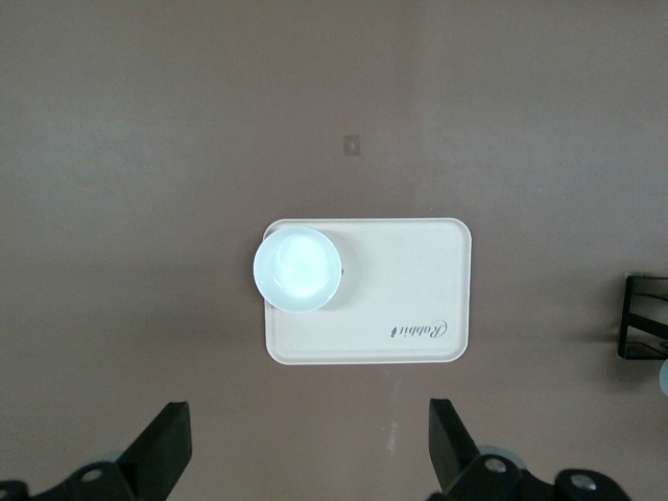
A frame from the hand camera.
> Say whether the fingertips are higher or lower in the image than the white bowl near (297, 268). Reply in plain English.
In the image, the fingertips appear lower than the white bowl near (297, 268).
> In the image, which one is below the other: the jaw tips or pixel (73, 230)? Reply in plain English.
In the image, the jaw tips are below pixel (73, 230).
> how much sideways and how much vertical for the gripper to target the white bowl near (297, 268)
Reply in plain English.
Move 4.7 cm left and 0.5 cm up.
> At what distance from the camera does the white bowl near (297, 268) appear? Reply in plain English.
Estimated at 58.5 cm.
